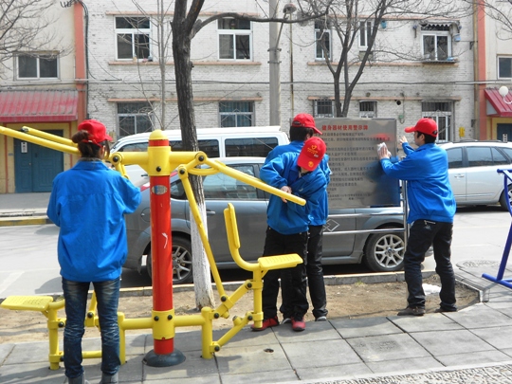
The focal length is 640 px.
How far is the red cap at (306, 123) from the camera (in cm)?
528.0
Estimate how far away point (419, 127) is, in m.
5.315
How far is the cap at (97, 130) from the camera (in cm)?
398.0
